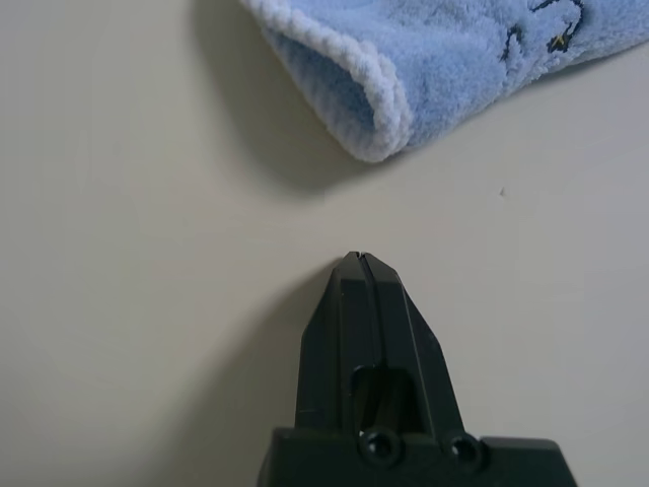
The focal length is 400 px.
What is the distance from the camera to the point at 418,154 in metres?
0.145

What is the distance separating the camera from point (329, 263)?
0.134 metres

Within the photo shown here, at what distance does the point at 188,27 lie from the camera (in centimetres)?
13.8

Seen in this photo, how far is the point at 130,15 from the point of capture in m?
0.136

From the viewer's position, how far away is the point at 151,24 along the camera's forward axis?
0.136m

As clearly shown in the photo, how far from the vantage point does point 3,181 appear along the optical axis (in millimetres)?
122

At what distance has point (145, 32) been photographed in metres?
0.136

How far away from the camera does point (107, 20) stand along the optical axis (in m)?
0.134
